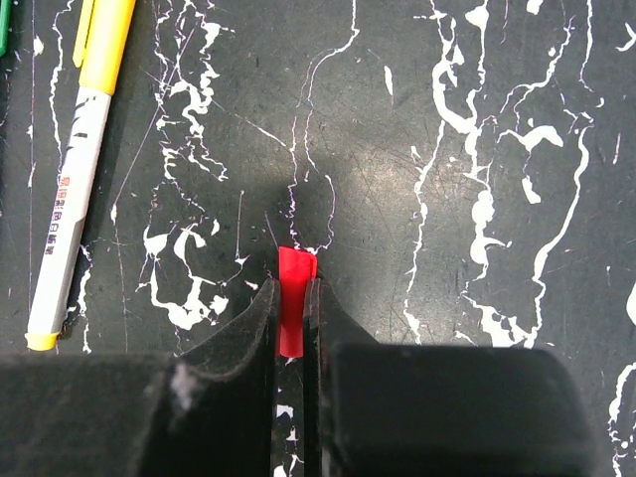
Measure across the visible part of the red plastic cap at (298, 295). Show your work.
Actual span ≈ 3.9 cm
Edge pixels: (298, 250), (298, 357)
Span in pixels = 357 − 250 = 107 px
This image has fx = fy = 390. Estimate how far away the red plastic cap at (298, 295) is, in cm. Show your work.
Depth = focal length × actual span ÷ span in pixels = 390 × 3.9 ÷ 107 = 14.2 cm
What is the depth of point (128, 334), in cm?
15.6
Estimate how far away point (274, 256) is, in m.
0.152
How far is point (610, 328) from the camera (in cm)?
15.8
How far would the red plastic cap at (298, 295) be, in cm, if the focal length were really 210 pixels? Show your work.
Depth = focal length × actual span ÷ span in pixels = 210 × 3.9 ÷ 107 = 7.7 cm
